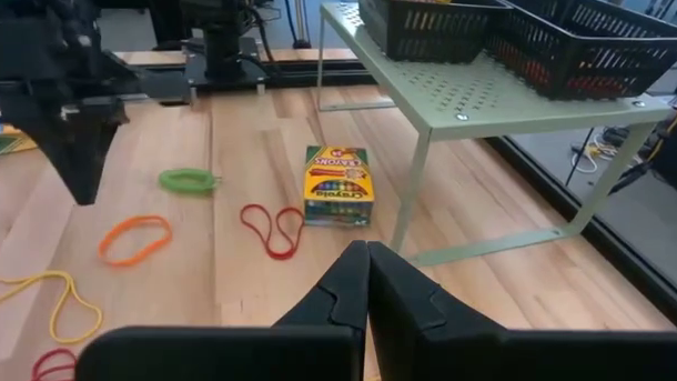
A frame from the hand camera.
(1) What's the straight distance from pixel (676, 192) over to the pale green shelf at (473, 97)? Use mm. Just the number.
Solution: 2385
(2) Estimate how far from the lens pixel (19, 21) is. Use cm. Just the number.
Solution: 20.4
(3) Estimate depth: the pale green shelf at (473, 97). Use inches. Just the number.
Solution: 11.3
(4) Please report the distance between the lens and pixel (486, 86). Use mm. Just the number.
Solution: 306
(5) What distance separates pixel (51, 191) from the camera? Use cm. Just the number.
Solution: 38.0
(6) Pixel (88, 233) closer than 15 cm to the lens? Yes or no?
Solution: no
